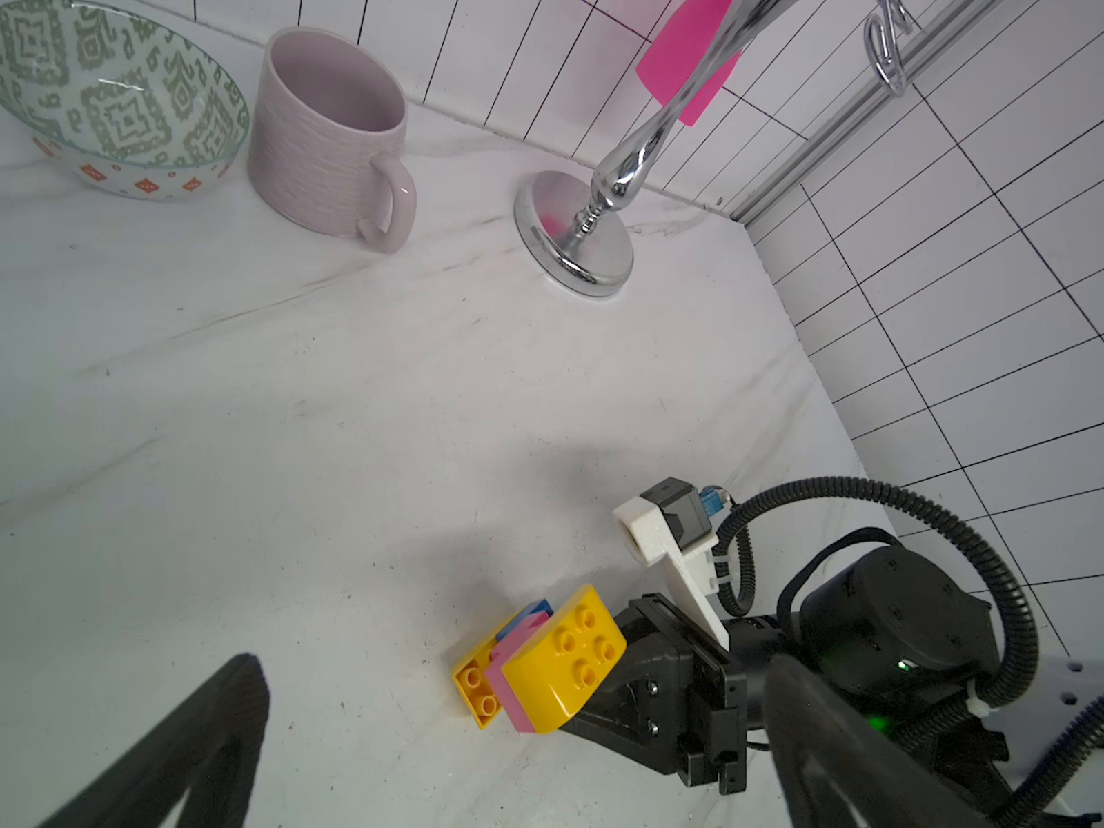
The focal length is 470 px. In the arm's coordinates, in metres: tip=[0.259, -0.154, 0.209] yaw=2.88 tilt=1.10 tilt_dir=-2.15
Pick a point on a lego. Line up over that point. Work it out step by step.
Lego: pixel (559, 659)
Spot straight below the gripper: (322, 700)
Error right in the picture ≈ 0.083 m
Error up in the picture ≈ 0.015 m
Picture right, in the arm's axes = (cos(yaw), sin(yaw)) = (cos(2.88), sin(2.88)) = (-0.966, 0.259)
Picture up, in the arm's axes = (-sin(yaw), cos(yaw)) = (-0.259, -0.966)
Move = error right · picture right + error up · picture up = 0.083 · (-0.966, 0.259) + 0.015 · (-0.259, -0.966) = (-0.084, 0.007) m
New position = tip + move = (0.259, -0.154) + (-0.084, 0.007) = (0.175, -0.147) m
Distance to move = √((-0.084)² + 0.007²) = 0.084 m
Already lined up (within 0.02 m)? 0.084 ≥ 0.02, so no
